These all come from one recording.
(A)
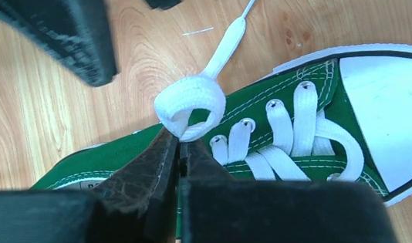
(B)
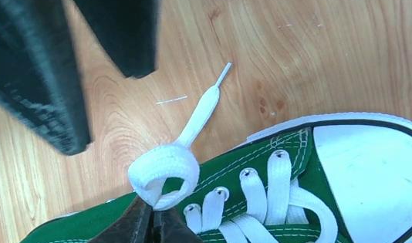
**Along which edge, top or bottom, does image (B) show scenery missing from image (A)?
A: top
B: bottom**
A

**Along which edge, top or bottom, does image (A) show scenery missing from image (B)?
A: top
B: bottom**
B

